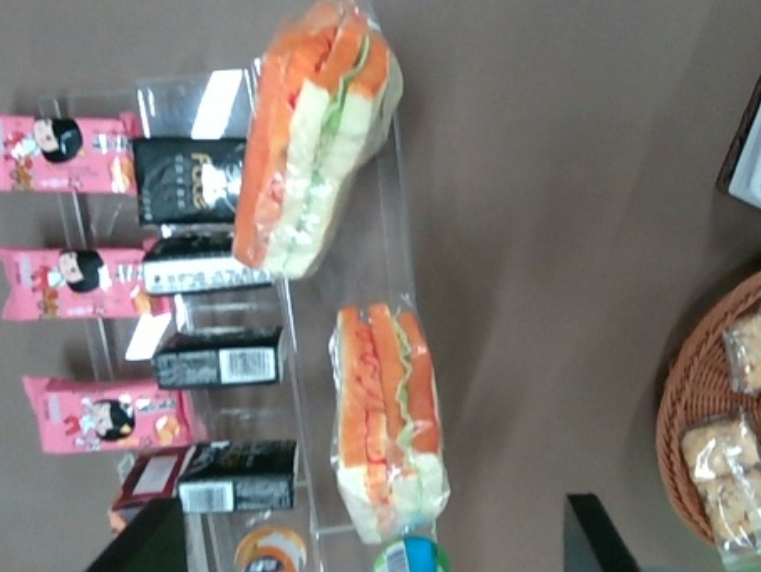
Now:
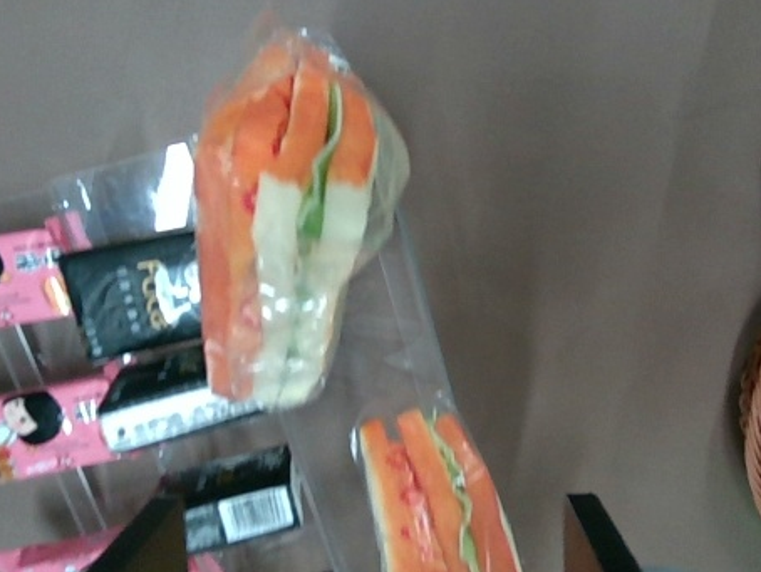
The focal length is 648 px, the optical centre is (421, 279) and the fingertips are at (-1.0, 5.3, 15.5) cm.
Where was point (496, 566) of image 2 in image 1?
[421, 408]
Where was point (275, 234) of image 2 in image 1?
[306, 126]
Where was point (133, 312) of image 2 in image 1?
[181, 191]
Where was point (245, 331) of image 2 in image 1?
[269, 203]
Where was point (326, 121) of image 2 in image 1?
[355, 57]
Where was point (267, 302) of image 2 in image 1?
[290, 181]
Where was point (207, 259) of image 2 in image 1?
[254, 140]
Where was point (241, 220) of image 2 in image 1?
[284, 113]
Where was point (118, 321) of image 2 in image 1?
[168, 196]
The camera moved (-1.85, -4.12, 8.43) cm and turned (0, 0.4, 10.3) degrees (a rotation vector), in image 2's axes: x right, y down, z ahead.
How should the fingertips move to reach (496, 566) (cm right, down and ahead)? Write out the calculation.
Same point in image 1: (421, 408)
Lens distortion: small
Corrected for the turn = (421, 408) rotated by (0, -0.4, -10.3) degrees = (440, 406)
Parallax in y = 406 − 566 = -160 px
Pixels from centre = 406 − 279 = 127 px
Depth = (focal length × move down − pixels from centre × move ahead) / parallax = (648 × (-4.12) − 127 × 8.43) / (-160) = (-2669.76 − 1070.61) / (-160) = -3740.37 / (-160) = 23.4 cm
Right of the camera = (x − centre x) × depth / focal length = (496 − 421) × 23.4 / 648 = 2.7 cm
Down from the camera = (y − centre y) × depth / focal length = (566 − 279) × 23.4 / 648 = 10.4 cm
From the fingertips = (right, down, depth) − fingertips = (2.7, 10.4, 23.4) − (-1.0, 5.3, 15.5) = (3.7, 5.1, 7.9) cm
Between the fingers? no
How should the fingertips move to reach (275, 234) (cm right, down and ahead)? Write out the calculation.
Same point in image 1: (306, 126)
Lens distortion: small
Corrected for the turn = (306, 126) rotated by (0, -0.4, -10.3) degrees = (276, 149)
Parallax in y = 149 − 234 = -85 px
Pixels from centre = 149 − 279 = -130 px
Depth = (focal length × move down − pixels from centre × move ahead) / parallax = (648 × (-4.12) − (-130) × 8.43) / (-85) = (-2669.76 − (-1095.9)) / (-85) = -1573.86 / (-85) = 18.5 cm
Right of the camera = (x − centre x) × depth / focal length = (275 − 421) × 18.5 / 648 = -4.2 cm
Down from the camera = (y − centre y) × depth / focal length = (234 − 279) × 18.5 / 648 = -1.3 cm
From the fingertips = (right, down, depth) − fingertips = (-4.2, -1.3, 18.5) − (-1.0, 5.3, 15.5) = (-3.2, -6.6, 3.0) cm
Between the fingers? no
